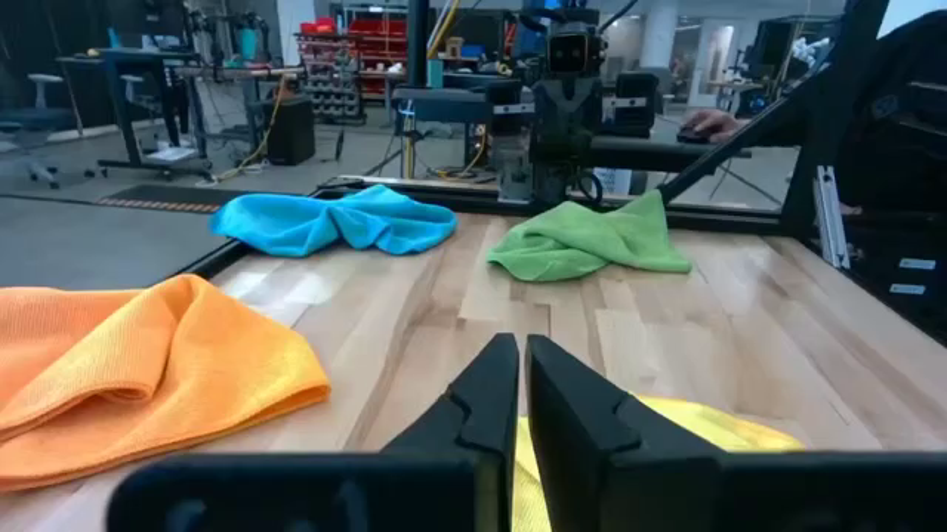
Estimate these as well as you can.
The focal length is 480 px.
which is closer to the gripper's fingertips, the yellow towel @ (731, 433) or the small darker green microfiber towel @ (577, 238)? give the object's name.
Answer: The yellow towel
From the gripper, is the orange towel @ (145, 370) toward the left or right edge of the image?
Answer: Left
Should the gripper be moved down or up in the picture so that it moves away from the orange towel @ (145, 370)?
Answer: Up
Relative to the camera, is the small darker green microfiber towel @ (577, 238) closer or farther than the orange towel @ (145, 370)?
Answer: Farther
